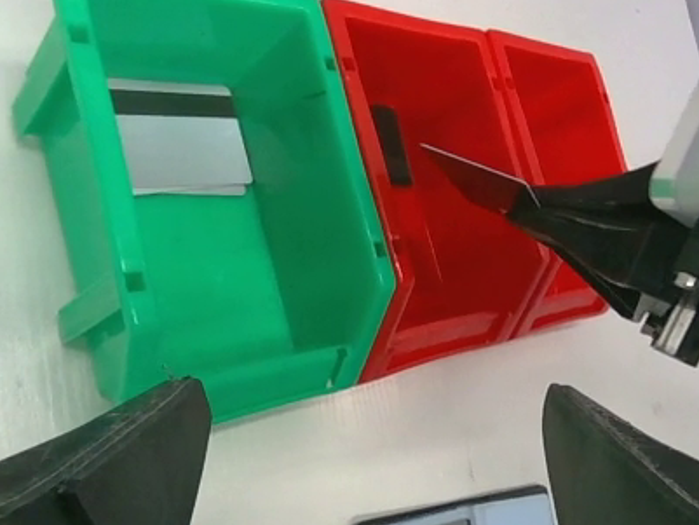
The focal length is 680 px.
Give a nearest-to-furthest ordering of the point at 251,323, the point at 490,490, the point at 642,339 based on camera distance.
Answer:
the point at 251,323 → the point at 490,490 → the point at 642,339

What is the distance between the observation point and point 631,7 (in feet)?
2.387

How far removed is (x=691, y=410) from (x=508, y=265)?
1.043ft

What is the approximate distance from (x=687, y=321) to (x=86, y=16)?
0.227m

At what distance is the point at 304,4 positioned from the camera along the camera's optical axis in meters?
0.312

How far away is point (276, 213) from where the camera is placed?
1.131 feet

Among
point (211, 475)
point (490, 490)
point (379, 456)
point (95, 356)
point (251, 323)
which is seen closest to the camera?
point (95, 356)

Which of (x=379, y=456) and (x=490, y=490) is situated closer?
(x=379, y=456)

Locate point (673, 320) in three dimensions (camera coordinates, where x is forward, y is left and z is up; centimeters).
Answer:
(21.3, -10.5, -1.8)

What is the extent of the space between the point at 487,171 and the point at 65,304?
192 millimetres

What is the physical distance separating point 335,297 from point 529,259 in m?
0.121

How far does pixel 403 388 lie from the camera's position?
39.0 cm

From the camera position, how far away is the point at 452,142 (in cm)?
40.8

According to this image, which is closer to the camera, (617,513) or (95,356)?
(617,513)

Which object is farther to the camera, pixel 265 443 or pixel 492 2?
pixel 492 2

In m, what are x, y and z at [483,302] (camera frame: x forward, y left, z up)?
(0.397, -0.079, -0.024)

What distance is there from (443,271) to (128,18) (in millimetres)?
224

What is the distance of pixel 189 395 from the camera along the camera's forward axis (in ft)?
0.446

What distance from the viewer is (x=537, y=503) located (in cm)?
41.4

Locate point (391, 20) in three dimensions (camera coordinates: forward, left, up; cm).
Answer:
(34.5, -2.1, 11.9)

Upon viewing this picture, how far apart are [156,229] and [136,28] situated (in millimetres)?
86

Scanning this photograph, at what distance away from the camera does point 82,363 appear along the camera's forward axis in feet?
0.951

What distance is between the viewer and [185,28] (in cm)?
30.1
